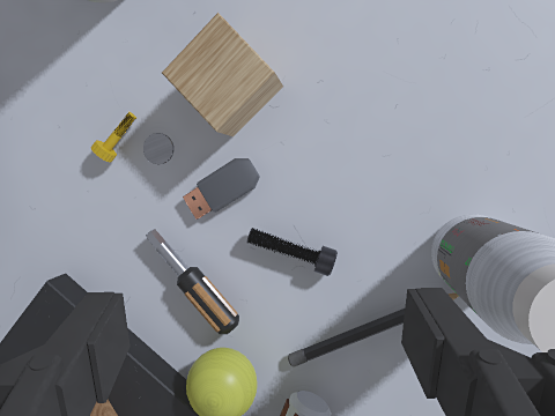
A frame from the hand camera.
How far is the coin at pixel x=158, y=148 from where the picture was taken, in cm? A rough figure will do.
About 27 cm.
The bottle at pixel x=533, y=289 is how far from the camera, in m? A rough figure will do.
0.15 m, roughly.
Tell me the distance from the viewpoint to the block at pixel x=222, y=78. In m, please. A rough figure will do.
Close to 0.22 m.
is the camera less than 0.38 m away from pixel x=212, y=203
Yes.
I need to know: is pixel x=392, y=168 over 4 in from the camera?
Yes.
